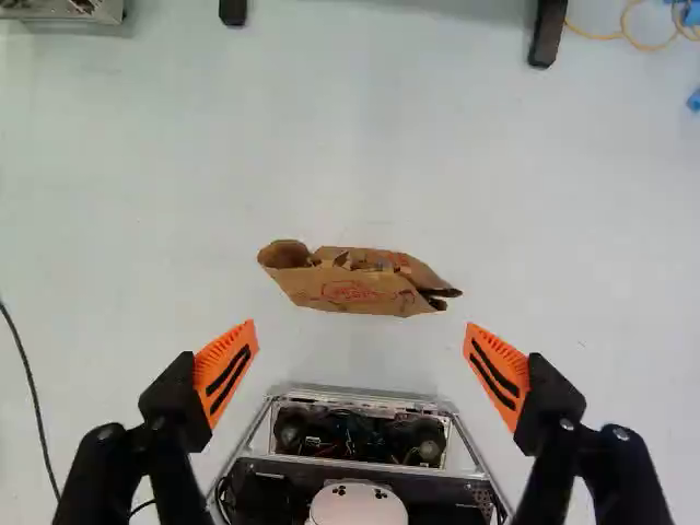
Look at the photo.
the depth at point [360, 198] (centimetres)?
Its depth is about 77.0 centimetres.
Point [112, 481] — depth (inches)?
It's roughly 3.6 inches from the lens.
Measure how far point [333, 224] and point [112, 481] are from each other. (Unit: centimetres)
My estimate is 72.2 centimetres.
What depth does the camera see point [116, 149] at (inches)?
Roughly 29.7 inches.
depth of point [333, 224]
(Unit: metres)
Maybe 0.779 metres.
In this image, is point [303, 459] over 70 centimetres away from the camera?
No
